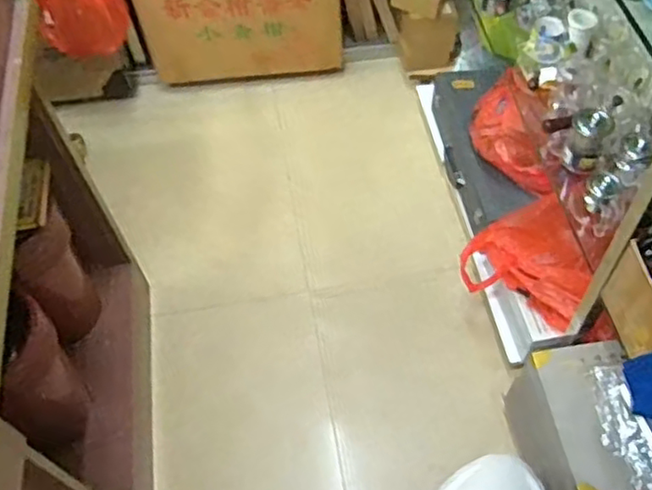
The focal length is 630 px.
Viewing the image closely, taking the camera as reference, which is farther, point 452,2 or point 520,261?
point 452,2

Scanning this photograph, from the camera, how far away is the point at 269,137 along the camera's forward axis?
184.2 cm

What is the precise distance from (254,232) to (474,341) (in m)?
0.63

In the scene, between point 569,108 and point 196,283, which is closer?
point 569,108

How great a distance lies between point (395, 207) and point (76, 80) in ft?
3.05

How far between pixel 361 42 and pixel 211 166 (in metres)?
0.61

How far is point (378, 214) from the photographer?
65.00 inches

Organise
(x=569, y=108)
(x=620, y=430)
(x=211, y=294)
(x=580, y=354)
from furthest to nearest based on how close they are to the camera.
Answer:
(x=211, y=294) → (x=569, y=108) → (x=580, y=354) → (x=620, y=430)

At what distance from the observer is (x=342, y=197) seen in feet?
5.62

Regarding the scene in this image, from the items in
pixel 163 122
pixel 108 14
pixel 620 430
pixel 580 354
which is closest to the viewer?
pixel 620 430

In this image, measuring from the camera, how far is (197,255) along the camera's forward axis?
5.293 feet

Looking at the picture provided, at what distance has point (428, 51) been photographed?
5.897 feet

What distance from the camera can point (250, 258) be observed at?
1.60 meters

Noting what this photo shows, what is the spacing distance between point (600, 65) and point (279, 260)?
0.84m

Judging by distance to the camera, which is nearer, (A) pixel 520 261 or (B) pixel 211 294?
(A) pixel 520 261

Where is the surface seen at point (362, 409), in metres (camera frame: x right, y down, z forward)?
(0.083, 0.359, 1.340)

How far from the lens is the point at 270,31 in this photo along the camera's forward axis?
1.80 m

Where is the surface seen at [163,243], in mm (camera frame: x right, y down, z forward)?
(-385, 6, 1621)

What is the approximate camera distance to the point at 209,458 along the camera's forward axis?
4.275ft

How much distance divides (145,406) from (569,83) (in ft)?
3.53

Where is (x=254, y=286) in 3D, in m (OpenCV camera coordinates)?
(-0.164, 0.105, 1.553)

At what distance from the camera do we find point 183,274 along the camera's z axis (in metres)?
1.57

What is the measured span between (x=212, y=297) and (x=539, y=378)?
31.69 inches
